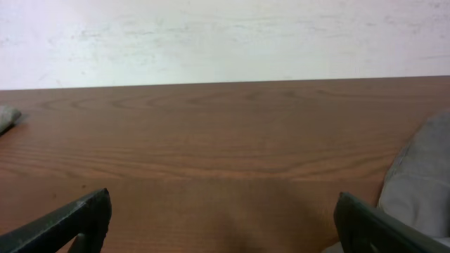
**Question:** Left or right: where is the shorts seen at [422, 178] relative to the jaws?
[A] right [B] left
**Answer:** A

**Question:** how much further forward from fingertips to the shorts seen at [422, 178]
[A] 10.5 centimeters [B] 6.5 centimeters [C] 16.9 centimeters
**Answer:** C

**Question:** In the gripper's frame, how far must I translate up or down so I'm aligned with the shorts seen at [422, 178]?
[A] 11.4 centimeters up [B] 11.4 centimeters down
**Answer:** B

